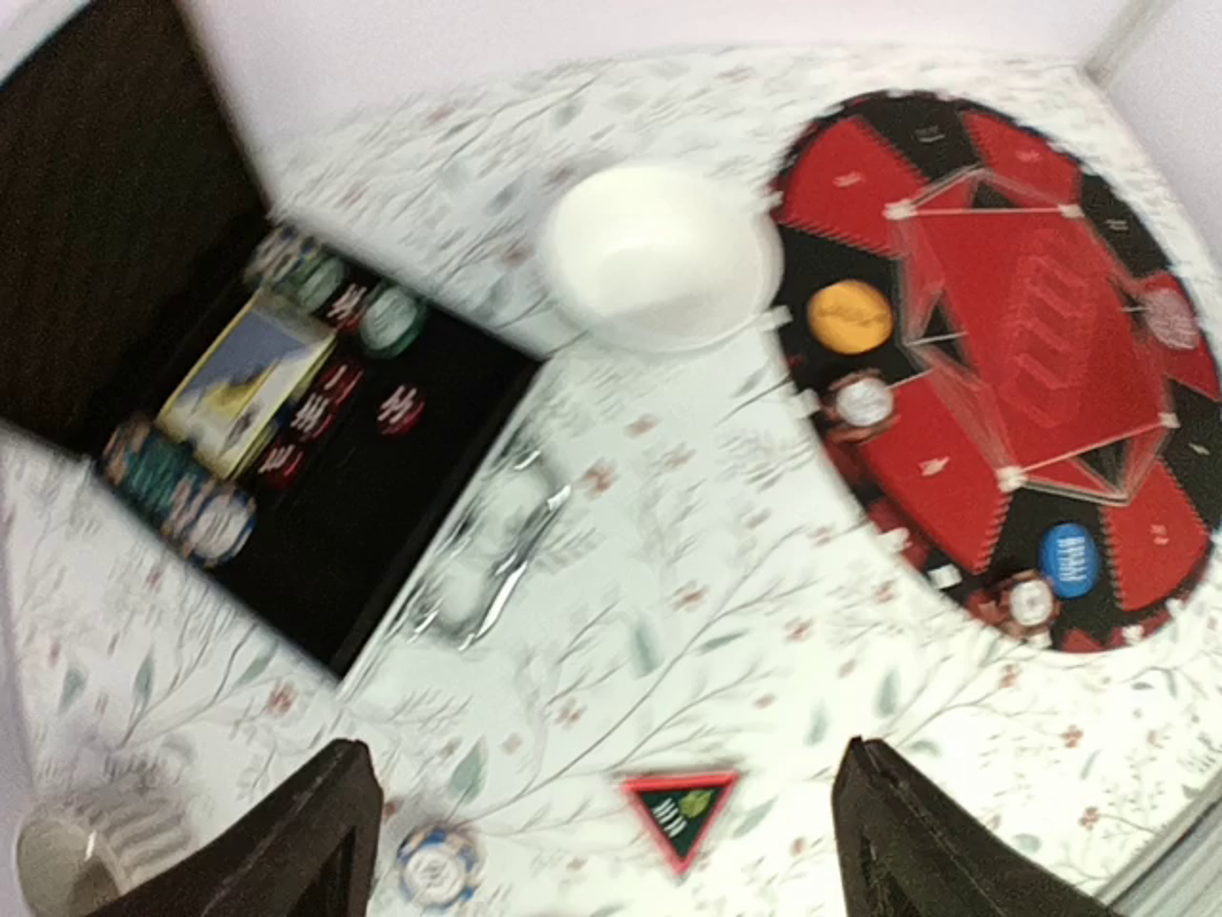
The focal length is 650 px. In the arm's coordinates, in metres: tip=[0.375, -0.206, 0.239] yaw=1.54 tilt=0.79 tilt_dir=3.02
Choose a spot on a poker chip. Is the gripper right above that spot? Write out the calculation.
Poker chip: at (440, 858)
Spot straight below the gripper: (566, 707)
Error right in the picture: about -0.060 m
Error up in the picture: about -0.075 m
Picture right, in the arm's axes = (cos(yaw), sin(yaw)) = (cos(1.54), sin(1.54)) = (0.031, 1.000)
Picture up, in the arm's axes = (-sin(yaw), cos(yaw)) = (-1.000, 0.031)
Move = error right * picture right + error up * picture up = -0.060 * (0.031, 1.000) + (-0.075) * (-1.000, 0.031) = (0.073, -0.062) m
Goal = tip + move = (0.375, -0.206) + (0.073, -0.062) = (0.448, -0.268) m
Length of the move = sqrt(0.073^2 + (-0.062)^2) = 0.096 m
Lined up (within 0.02 m)? 0.096 >= 0.02, so no
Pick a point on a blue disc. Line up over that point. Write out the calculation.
Blue disc: at (1066, 553)
Spot straight below the gripper: (566, 707)
Error right in the picture: about 0.321 m
Error up in the picture: about 0.070 m
Picture right, in the arm's axes = (cos(yaw), sin(yaw)) = (cos(1.54), sin(1.54)) = (0.031, 1.000)
Picture up, in the arm's axes = (-sin(yaw), cos(yaw)) = (-1.000, 0.031)
Move = error right * picture right + error up * picture up = 0.321 * (0.031, 1.000) + 0.070 * (-1.000, 0.031) = (-0.060, 0.323) m
Goal = tip + move = (0.375, -0.206) + (-0.060, 0.323) = (0.315, 0.117) m
Length of the move = sqrt((-0.060)^2 + 0.323^2) = 0.329 m
Lined up to begin with (within 0.02 m)? 0.329 >= 0.02, so no
